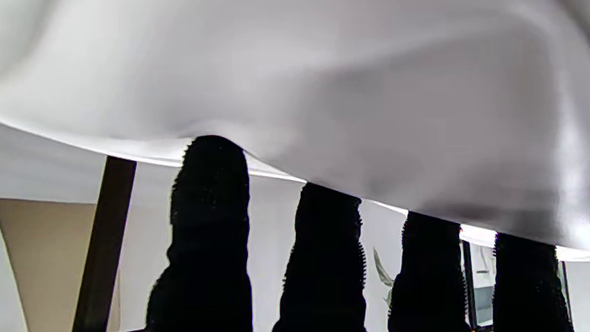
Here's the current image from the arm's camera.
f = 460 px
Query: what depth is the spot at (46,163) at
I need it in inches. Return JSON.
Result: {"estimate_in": 16.9}
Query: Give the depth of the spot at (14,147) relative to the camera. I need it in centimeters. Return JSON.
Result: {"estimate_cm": 41.3}
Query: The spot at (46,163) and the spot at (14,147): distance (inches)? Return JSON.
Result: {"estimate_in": 1.1}
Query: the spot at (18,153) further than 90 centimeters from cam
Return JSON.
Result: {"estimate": false}
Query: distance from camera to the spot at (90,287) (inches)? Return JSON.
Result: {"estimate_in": 10.1}
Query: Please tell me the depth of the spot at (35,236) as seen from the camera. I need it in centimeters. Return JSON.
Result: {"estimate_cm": 42.0}
